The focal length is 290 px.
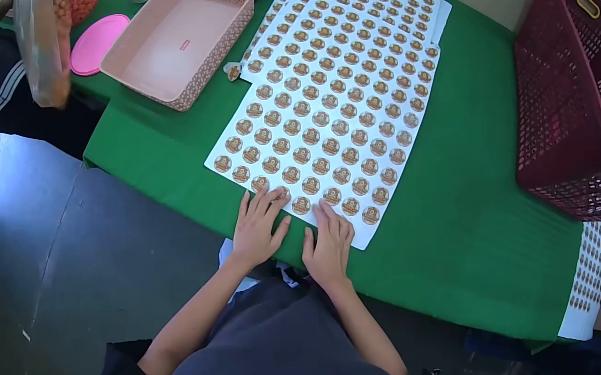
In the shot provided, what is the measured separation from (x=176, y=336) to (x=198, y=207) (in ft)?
0.773

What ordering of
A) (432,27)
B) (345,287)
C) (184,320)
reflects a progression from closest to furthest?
(184,320) → (345,287) → (432,27)

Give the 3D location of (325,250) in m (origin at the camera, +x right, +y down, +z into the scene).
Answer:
(0.039, 0.098, 0.434)

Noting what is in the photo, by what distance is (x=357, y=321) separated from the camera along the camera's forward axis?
388 mm

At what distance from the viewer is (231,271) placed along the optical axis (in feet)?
1.343

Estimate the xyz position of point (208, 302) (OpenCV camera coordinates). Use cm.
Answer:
(-12.9, 17.1, 37.7)

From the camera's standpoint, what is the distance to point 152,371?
0.810 ft

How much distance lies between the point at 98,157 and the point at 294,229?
1.427 feet

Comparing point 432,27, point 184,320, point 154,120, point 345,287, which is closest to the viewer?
point 184,320

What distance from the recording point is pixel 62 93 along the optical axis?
1.585 feet

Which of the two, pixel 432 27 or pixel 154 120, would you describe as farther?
pixel 432 27

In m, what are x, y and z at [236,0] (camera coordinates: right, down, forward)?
(-0.137, -0.431, 0.543)

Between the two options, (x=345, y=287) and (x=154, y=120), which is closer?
(x=345, y=287)

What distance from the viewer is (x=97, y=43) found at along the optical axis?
0.542 m

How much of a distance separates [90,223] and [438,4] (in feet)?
5.866

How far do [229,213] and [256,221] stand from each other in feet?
0.217

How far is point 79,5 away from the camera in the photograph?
52.1 centimetres

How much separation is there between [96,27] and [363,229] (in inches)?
33.32

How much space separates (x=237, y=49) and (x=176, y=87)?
152 millimetres

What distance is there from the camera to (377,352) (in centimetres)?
35.5

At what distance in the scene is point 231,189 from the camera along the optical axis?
0.489 meters

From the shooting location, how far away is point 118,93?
0.504 metres
